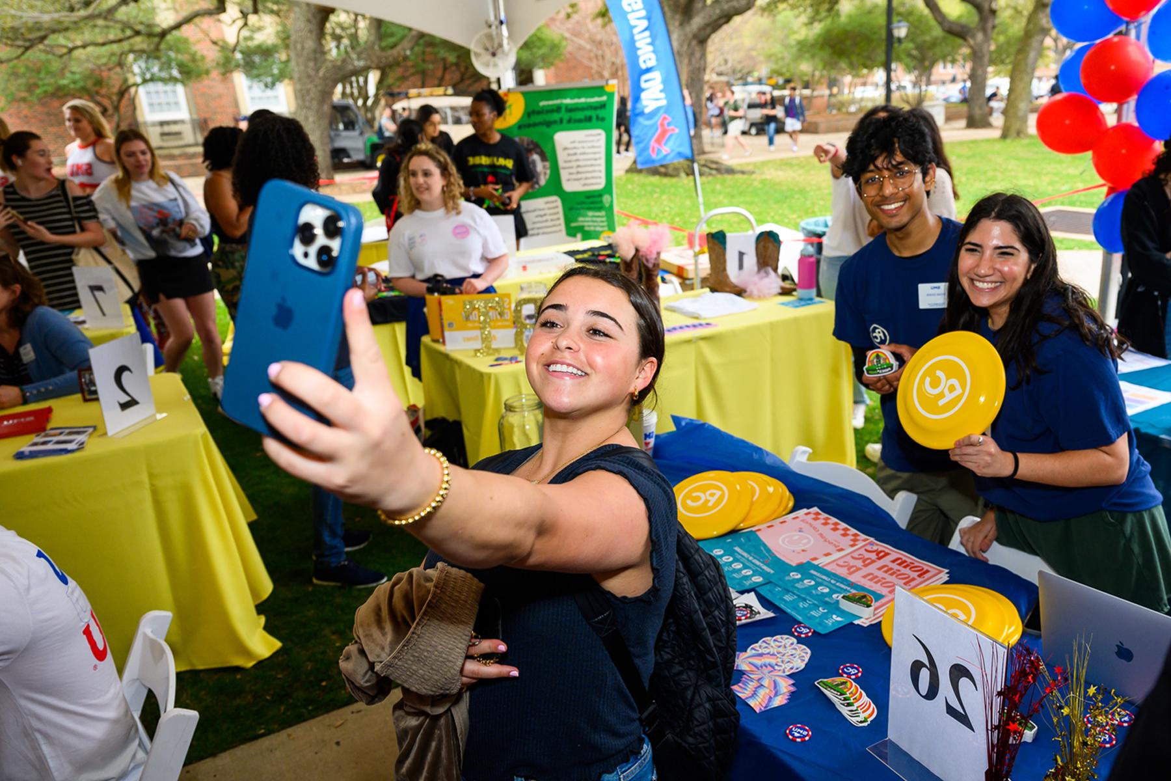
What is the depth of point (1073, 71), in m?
4.258
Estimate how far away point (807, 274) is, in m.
3.963
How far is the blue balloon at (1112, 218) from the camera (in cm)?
402.7
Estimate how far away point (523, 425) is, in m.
2.518
